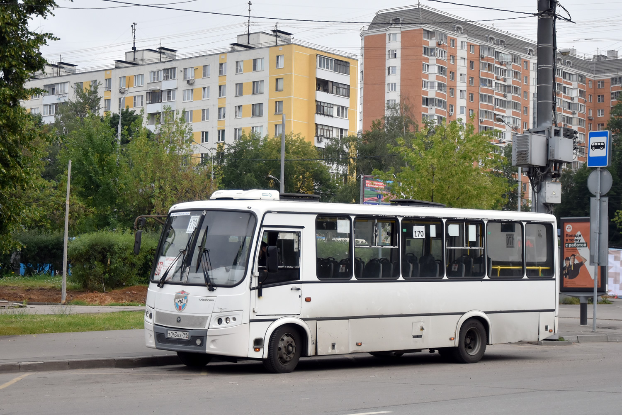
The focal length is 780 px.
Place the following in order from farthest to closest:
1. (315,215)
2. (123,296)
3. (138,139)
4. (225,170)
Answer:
1. (225,170)
2. (138,139)
3. (123,296)
4. (315,215)

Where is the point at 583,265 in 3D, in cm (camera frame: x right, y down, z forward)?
(755, 161, 2172)

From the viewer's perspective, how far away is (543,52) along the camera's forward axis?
60.2ft

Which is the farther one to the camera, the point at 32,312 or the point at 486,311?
the point at 32,312

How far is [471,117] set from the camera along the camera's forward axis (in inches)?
1596

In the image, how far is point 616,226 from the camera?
244 ft

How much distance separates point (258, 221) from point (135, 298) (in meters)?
20.2

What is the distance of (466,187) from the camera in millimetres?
33156

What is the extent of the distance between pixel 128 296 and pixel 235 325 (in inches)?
800

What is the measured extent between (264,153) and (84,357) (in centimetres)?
6578

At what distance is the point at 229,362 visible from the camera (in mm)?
14188

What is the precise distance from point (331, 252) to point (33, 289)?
25610 mm

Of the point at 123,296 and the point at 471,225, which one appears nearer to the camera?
the point at 471,225

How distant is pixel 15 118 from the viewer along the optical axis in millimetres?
15930

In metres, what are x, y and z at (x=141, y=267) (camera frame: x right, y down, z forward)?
(-7.58, 2.67, 34.94)

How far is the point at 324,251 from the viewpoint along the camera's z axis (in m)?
12.7

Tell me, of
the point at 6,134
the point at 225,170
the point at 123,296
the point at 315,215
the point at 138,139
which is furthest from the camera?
the point at 225,170

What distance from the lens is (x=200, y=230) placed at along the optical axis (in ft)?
40.4

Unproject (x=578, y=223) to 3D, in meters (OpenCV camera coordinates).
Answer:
(7.54, 0.46, 22.09)

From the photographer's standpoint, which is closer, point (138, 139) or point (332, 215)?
point (332, 215)

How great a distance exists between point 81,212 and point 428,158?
57.1 ft

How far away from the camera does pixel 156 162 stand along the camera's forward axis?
143 feet

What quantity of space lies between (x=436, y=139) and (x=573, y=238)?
13.9 metres
